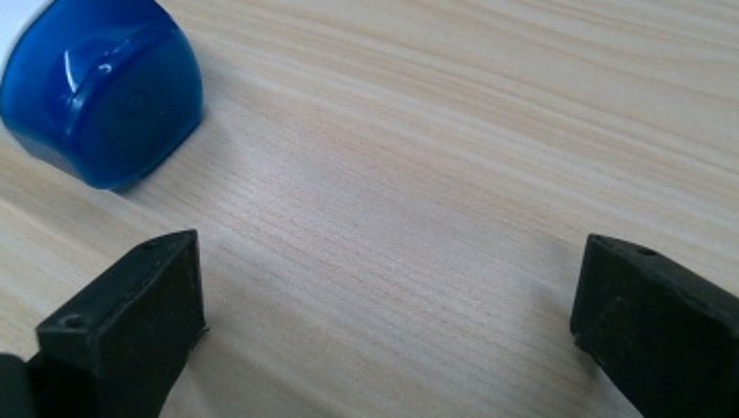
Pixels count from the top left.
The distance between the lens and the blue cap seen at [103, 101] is 92 millimetres.
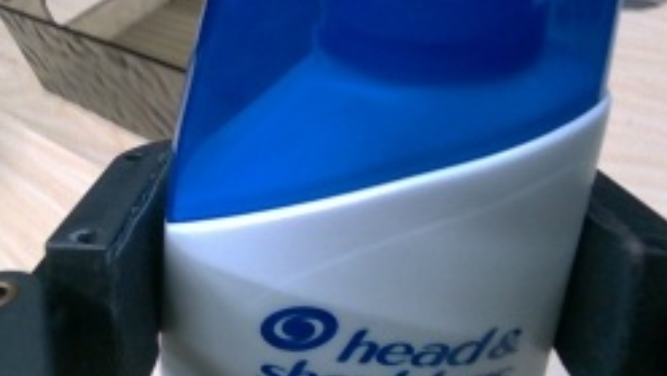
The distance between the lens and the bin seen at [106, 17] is 444 millimetres.
